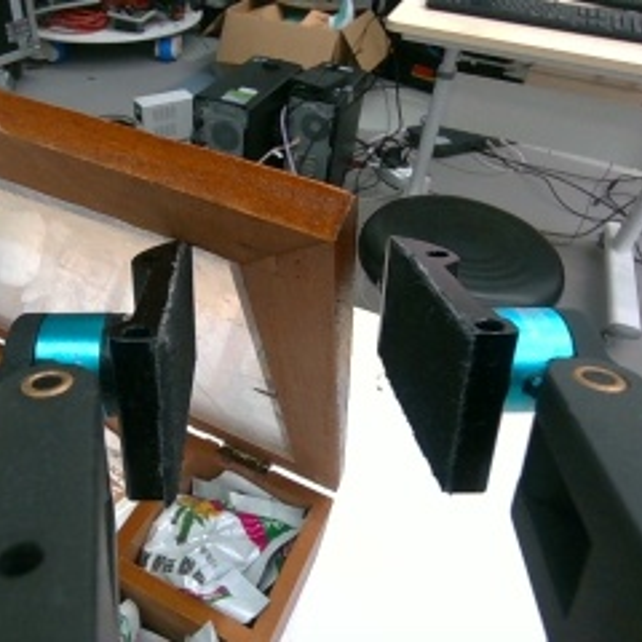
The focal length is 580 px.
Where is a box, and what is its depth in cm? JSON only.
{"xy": [258, 33], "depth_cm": 234.7}
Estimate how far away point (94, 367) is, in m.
0.086
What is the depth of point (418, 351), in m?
0.098
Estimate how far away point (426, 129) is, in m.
1.573
